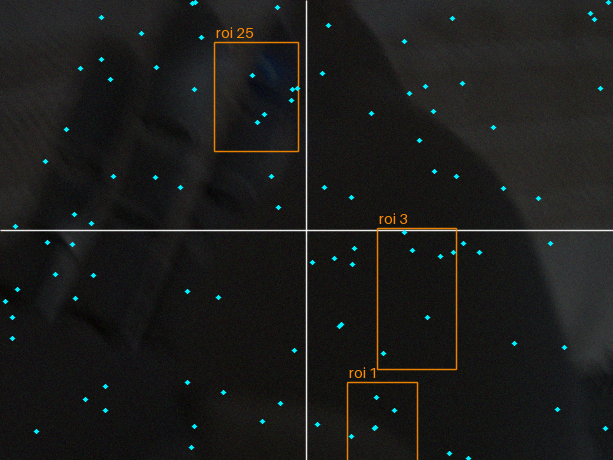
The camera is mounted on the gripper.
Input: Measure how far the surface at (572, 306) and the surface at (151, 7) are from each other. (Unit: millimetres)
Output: 863 mm.
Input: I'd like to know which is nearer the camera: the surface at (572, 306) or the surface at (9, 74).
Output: The surface at (9, 74).
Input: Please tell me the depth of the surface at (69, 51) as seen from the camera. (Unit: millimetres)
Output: 531 mm.
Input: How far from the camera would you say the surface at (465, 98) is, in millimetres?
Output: 743 mm.
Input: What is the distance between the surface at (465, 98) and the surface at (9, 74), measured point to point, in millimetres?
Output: 603 mm.
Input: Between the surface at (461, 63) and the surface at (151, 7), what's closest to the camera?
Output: The surface at (151, 7).
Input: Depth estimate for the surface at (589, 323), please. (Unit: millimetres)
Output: 1010 mm.
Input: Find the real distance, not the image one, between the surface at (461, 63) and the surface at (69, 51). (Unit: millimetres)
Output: 518 mm.
